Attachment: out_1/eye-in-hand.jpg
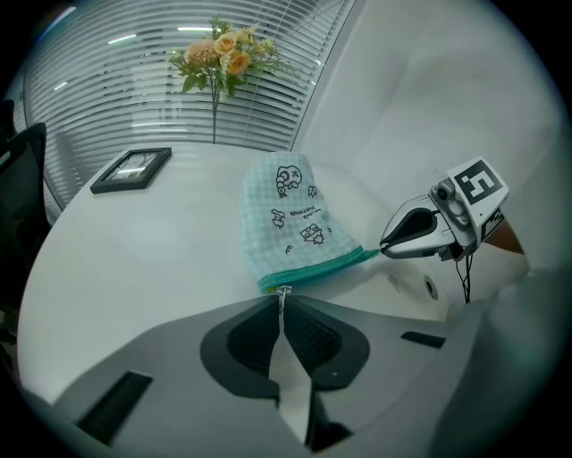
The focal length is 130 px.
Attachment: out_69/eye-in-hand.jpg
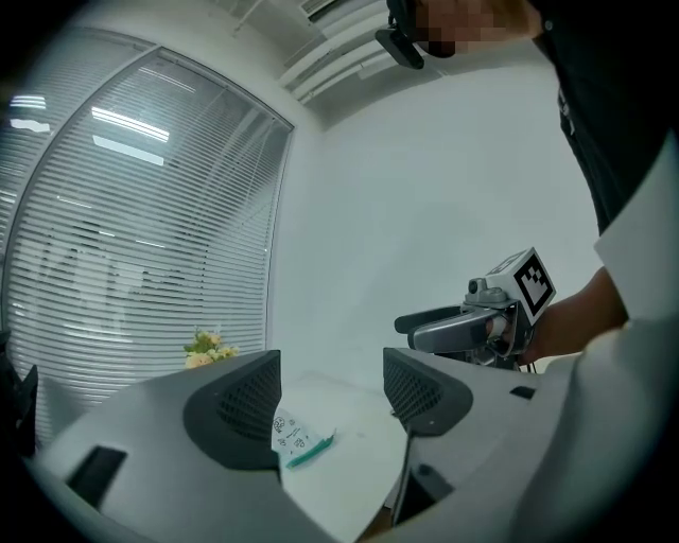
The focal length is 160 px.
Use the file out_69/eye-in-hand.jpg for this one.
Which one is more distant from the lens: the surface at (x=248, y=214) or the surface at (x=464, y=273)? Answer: surface at (x=248, y=214)
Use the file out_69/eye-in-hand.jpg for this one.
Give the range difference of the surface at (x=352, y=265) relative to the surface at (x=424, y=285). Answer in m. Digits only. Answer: 0.210
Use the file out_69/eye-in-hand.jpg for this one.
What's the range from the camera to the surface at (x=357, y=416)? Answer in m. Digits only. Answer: 0.465
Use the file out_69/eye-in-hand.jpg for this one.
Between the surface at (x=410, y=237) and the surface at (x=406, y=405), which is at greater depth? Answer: surface at (x=410, y=237)
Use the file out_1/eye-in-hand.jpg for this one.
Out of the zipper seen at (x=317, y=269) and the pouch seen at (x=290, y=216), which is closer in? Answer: zipper
